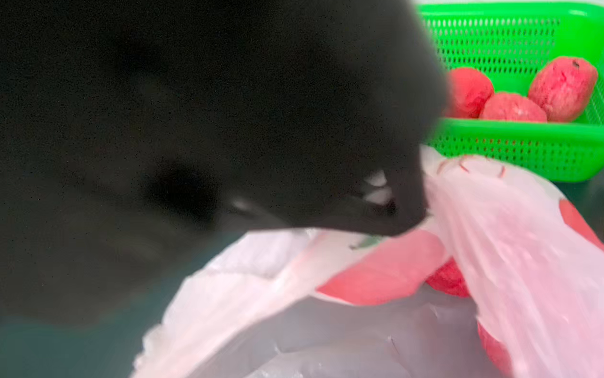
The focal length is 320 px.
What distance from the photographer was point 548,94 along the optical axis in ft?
1.291

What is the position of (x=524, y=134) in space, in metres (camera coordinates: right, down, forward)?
(0.220, -0.049, 0.307)

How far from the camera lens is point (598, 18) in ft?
1.327

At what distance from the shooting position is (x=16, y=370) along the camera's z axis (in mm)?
332

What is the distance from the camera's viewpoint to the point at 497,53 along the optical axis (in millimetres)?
476

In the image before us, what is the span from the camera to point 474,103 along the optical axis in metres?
0.390

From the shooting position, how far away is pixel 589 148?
0.304 m

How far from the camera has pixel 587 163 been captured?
32.3 cm

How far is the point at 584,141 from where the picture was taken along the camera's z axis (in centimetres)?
29.5

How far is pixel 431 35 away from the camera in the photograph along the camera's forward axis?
1.615ft
